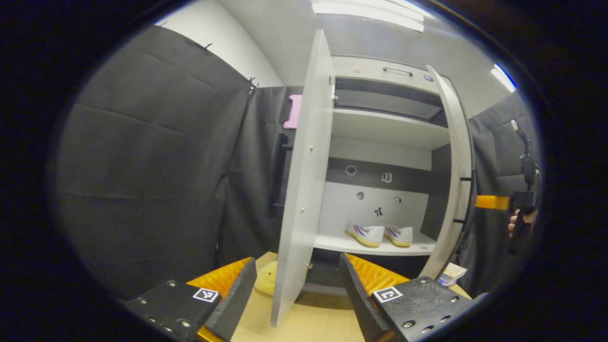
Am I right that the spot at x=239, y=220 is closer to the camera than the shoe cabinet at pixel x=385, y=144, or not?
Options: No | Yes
No
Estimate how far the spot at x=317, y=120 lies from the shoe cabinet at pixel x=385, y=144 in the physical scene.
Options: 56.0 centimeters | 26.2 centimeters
56.0 centimeters
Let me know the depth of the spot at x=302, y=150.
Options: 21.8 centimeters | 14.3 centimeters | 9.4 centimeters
21.8 centimeters
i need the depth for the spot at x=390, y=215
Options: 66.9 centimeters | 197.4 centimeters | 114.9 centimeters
66.9 centimeters
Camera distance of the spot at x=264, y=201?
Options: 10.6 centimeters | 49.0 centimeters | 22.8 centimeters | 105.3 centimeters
105.3 centimeters
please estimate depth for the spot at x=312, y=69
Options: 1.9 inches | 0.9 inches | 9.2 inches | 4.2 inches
9.2 inches
